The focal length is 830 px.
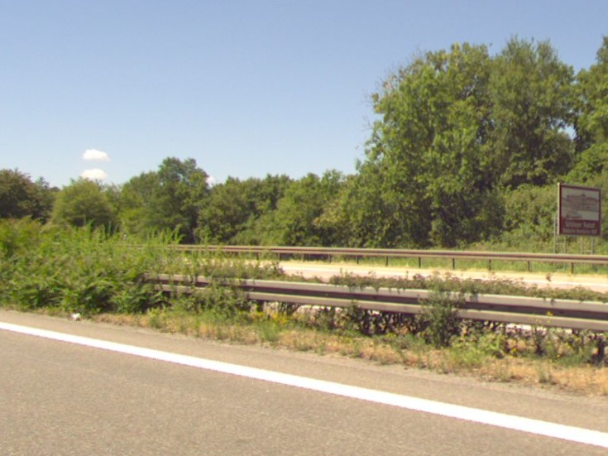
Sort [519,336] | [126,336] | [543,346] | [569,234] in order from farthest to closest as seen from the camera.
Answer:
[569,234] → [126,336] → [543,346] → [519,336]

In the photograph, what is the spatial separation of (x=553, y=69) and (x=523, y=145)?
5604 mm

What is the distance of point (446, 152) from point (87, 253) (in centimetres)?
2878

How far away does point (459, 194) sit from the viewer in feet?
136

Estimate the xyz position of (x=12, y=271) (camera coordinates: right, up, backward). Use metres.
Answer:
(-6.35, -0.95, -20.07)

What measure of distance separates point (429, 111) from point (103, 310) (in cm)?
3239

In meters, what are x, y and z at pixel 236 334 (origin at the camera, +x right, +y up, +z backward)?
(-0.91, -1.46, -12.10)

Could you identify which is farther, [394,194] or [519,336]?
[394,194]

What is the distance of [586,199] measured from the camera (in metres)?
31.9

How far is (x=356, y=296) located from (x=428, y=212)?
34165 mm

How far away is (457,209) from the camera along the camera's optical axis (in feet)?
145

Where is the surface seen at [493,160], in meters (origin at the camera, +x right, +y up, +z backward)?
(11.81, 4.10, -50.15)

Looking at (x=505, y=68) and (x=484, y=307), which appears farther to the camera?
(x=505, y=68)

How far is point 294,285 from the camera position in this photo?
12.7 m

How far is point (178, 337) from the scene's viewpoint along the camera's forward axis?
1238 centimetres

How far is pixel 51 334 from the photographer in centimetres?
1310

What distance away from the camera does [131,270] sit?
15.8m

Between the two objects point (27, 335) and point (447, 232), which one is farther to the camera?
point (447, 232)

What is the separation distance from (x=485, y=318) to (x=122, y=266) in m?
8.38

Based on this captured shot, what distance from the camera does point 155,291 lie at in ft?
50.1

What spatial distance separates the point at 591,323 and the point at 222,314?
679 centimetres

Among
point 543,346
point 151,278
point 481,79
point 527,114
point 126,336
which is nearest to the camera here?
point 543,346

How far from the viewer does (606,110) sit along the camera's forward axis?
42.3 m
